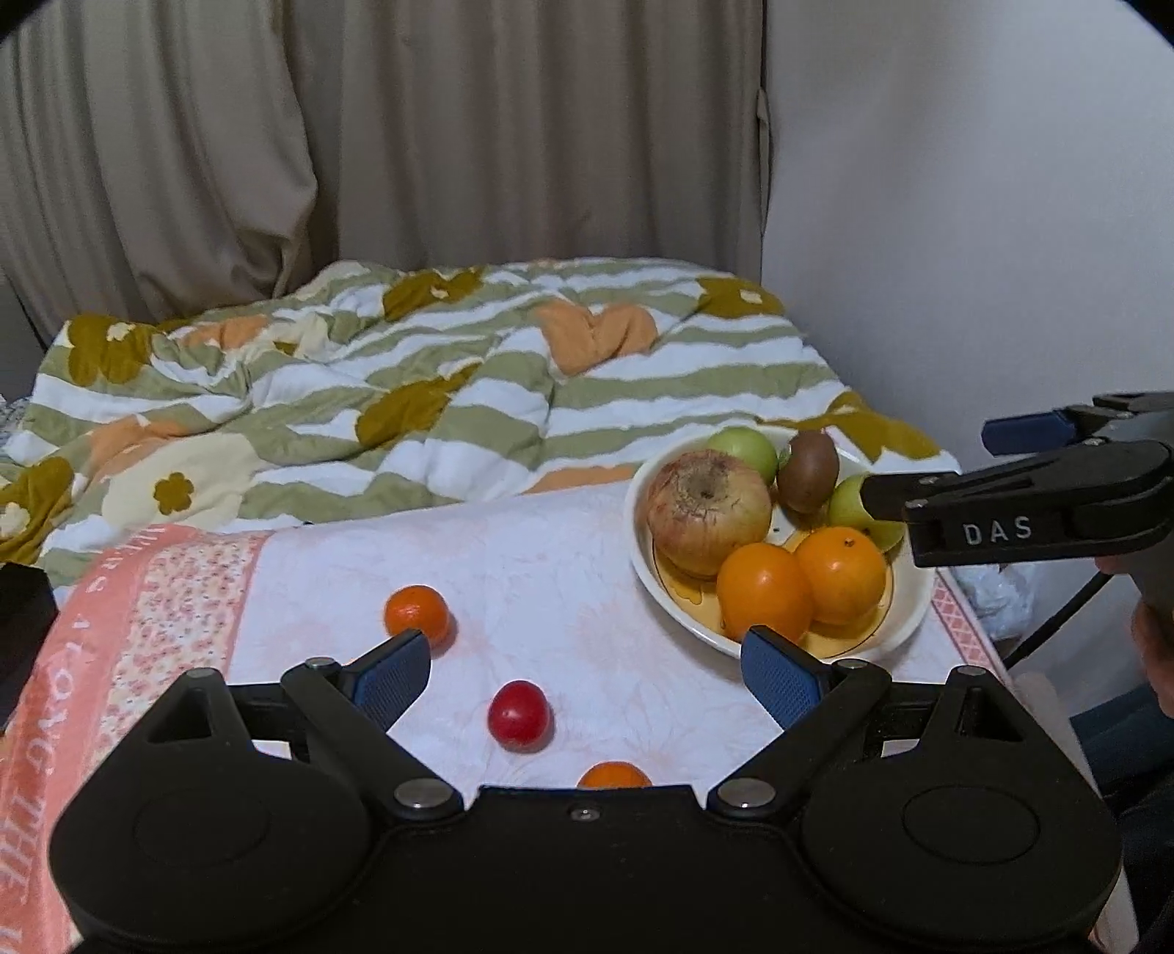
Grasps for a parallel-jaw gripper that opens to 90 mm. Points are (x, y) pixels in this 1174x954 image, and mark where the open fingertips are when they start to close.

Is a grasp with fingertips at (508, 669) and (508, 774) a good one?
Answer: Yes

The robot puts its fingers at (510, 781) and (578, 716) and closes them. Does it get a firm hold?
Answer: No

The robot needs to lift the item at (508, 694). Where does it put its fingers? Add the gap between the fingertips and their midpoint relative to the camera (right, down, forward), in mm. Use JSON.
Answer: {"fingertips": [[468, 730], [569, 707]], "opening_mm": 52, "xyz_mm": [-34, 104, 262]}

